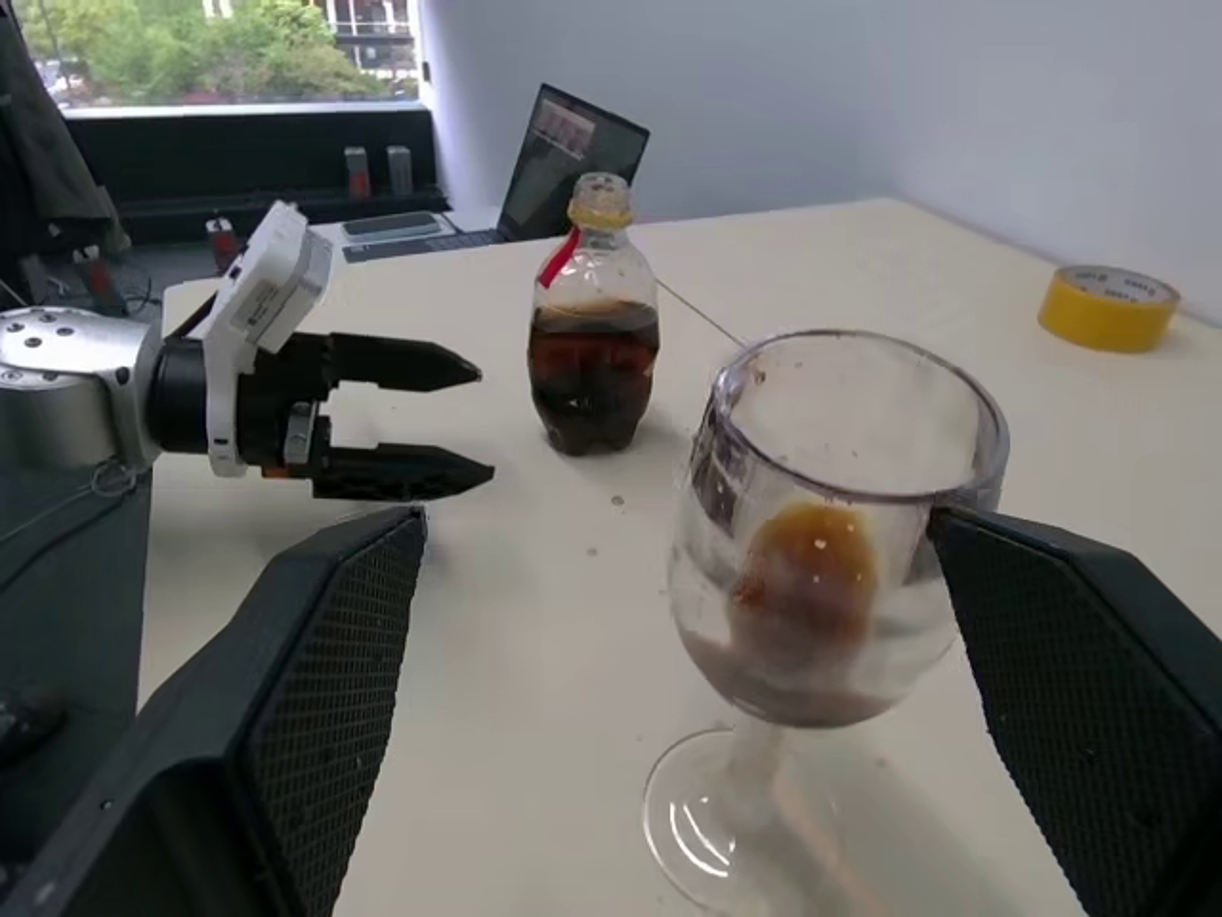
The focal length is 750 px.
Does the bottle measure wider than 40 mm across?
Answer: Yep.
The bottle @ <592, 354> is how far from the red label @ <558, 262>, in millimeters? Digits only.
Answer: 48
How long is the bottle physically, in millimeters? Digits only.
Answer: 140
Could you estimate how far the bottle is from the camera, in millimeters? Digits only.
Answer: 375
